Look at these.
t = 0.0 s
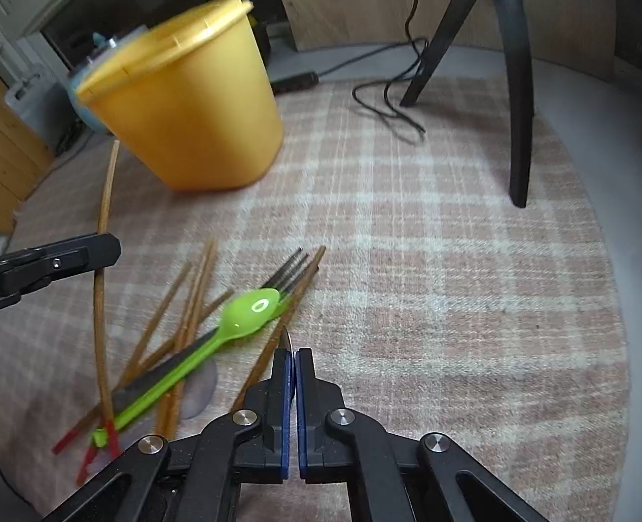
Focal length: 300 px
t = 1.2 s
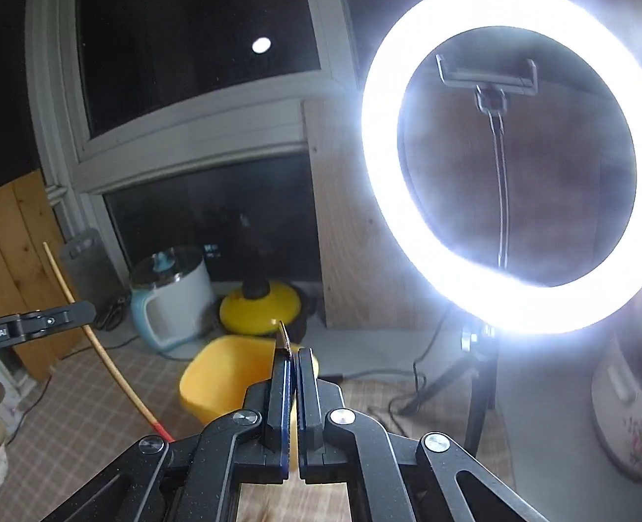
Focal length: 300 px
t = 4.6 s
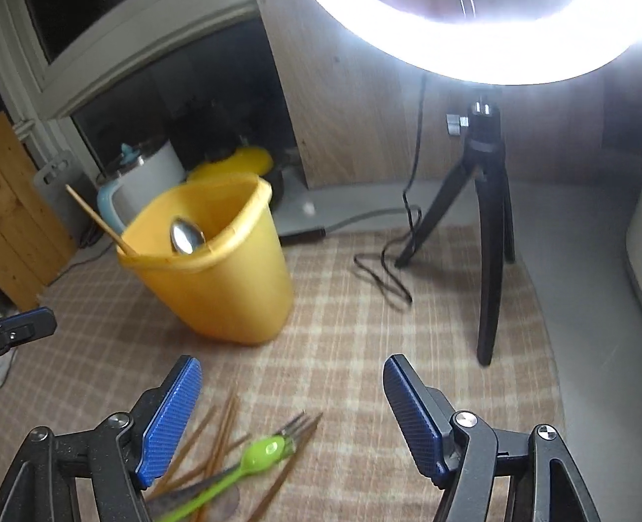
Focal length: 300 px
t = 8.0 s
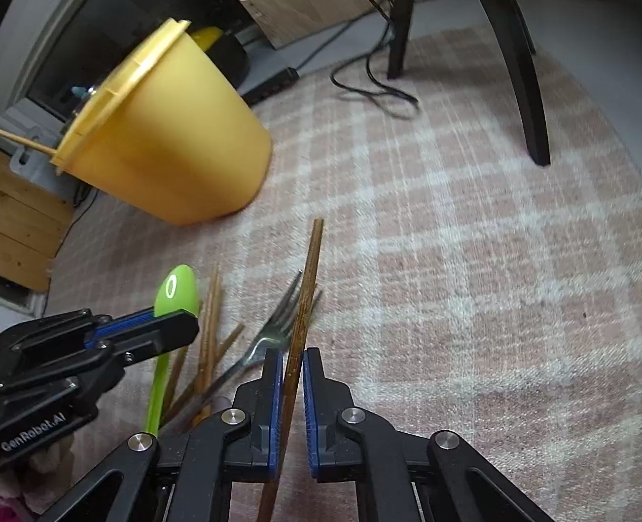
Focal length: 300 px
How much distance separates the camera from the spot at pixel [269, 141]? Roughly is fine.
Somewhere near 248 mm.
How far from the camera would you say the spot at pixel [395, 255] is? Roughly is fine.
164 mm or so.
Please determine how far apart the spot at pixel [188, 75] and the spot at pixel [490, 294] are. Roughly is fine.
roughly 214 mm
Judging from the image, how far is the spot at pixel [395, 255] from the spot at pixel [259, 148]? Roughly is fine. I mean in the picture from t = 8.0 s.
Just about 141 mm.
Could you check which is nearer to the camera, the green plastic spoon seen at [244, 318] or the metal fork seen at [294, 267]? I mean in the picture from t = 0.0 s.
The green plastic spoon, I think.
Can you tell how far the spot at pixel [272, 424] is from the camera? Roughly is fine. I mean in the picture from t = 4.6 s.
I'd estimate 237 mm.
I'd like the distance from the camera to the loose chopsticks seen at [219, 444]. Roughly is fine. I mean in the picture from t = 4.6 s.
The camera is 220 mm from the loose chopsticks seen at [219, 444].
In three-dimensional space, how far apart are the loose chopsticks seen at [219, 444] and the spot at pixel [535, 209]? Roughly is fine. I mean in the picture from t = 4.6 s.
That's roughly 494 mm.
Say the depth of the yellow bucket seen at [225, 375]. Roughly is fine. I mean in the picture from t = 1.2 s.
I'd estimate 353 mm.
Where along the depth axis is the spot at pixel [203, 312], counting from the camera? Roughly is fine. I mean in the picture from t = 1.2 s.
Its depth is about 572 mm.
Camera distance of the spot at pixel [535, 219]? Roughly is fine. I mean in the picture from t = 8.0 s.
Somewhere near 134 mm.
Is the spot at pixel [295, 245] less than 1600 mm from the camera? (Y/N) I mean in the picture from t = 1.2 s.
Y
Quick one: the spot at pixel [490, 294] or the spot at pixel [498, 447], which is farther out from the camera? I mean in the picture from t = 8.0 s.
Looks like the spot at pixel [490, 294].
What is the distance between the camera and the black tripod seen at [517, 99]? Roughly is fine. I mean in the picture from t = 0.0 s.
I'd estimate 148 mm.
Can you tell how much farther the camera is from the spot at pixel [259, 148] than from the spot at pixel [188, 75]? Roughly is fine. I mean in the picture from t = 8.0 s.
76 mm behind.
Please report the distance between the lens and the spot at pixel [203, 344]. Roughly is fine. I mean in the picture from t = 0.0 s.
It's roughly 171 mm from the lens.
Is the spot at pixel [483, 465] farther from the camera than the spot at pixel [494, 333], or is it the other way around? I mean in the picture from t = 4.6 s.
The spot at pixel [494, 333] is deeper.
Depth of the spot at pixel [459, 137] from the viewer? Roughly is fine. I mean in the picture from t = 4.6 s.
184 mm.
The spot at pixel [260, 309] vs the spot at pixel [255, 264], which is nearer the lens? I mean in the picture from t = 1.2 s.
Going with the spot at pixel [260, 309].
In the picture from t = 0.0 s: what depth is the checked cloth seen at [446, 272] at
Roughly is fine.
Looks like 178 mm.
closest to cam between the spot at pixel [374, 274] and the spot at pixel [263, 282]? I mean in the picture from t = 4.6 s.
The spot at pixel [263, 282] sits closer.
